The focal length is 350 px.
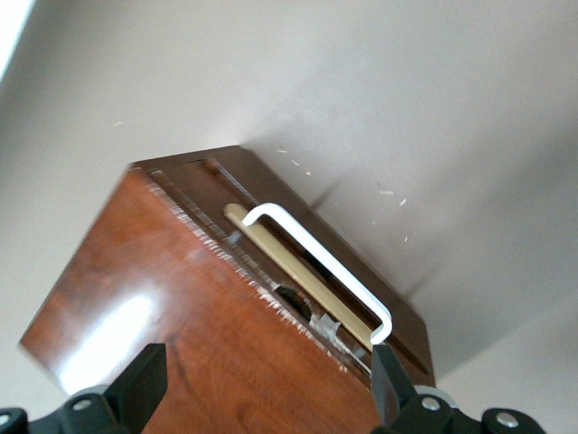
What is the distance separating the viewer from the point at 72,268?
31.6 centimetres

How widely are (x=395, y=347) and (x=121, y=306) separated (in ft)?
0.859

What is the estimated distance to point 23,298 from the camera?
2.164ft

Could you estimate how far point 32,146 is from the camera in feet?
1.828

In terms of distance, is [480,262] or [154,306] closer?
[154,306]

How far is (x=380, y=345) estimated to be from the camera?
0.467ft

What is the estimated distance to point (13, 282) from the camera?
0.655m

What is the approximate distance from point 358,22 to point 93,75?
37.4 cm

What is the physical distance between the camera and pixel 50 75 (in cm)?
51.4

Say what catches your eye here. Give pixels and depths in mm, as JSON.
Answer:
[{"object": "handle", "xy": [330, 263], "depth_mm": 306}]

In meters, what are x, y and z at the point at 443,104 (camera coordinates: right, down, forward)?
(0.170, -0.130, 0.390)

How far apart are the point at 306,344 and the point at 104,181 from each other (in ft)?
1.419

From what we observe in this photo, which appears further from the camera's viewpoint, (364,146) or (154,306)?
(364,146)

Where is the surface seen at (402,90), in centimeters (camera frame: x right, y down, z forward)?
(12.6, -14.8, 39.7)

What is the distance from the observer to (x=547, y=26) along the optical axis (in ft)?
1.139

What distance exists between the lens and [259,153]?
1.510 feet

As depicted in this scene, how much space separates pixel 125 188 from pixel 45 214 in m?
0.422

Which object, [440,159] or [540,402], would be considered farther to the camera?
[540,402]
